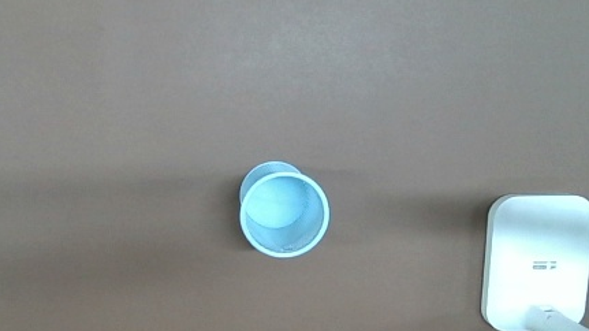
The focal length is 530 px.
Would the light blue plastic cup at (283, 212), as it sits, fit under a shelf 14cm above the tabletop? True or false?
True.
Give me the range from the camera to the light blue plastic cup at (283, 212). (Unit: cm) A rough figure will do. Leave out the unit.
62
